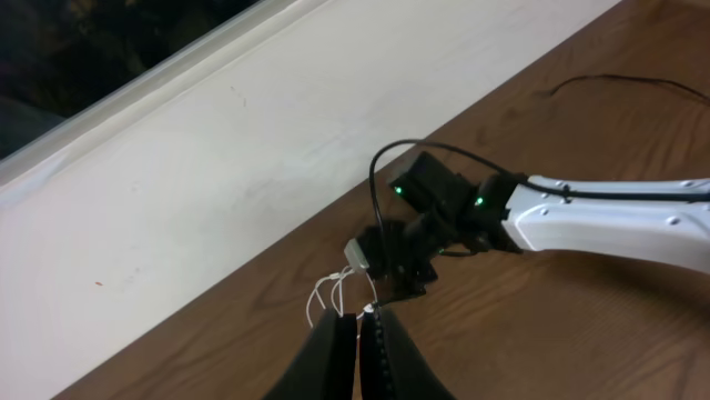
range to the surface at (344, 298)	627 mm
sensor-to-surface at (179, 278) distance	662 mm
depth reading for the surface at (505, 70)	769 mm
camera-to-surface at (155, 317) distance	695 mm
